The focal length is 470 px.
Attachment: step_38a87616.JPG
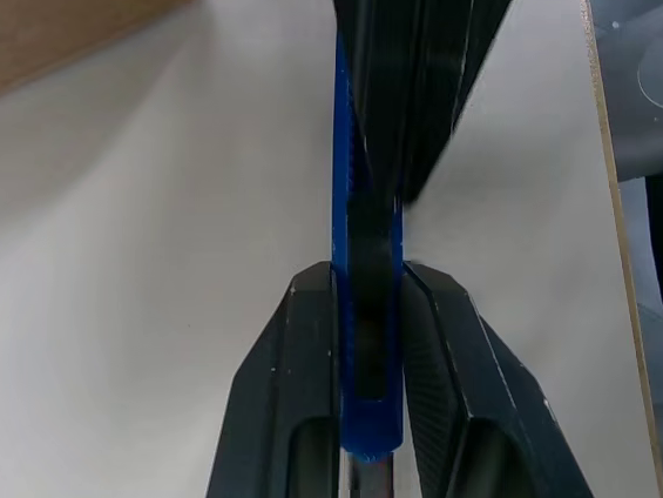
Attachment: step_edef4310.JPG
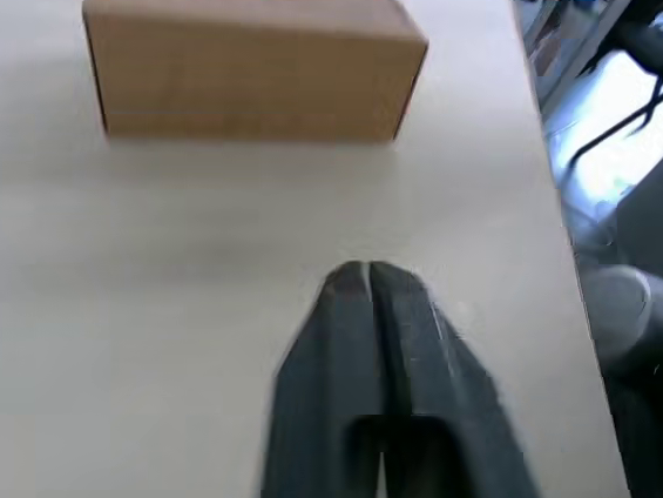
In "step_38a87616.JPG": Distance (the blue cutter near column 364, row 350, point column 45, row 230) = 0.089 meters
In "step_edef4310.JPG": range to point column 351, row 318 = 0.069 meters
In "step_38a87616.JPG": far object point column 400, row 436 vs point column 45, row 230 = point column 45, row 230
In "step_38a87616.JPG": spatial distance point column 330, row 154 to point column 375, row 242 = 0.024 meters
